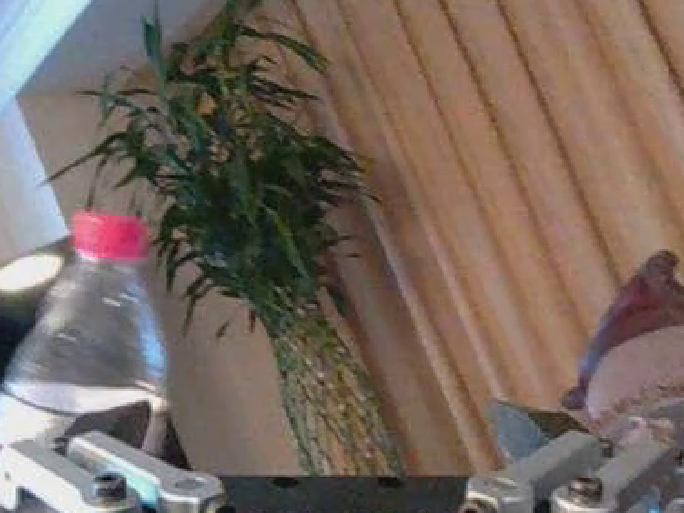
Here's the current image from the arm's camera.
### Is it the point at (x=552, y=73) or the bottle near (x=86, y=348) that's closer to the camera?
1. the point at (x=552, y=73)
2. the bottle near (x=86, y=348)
2

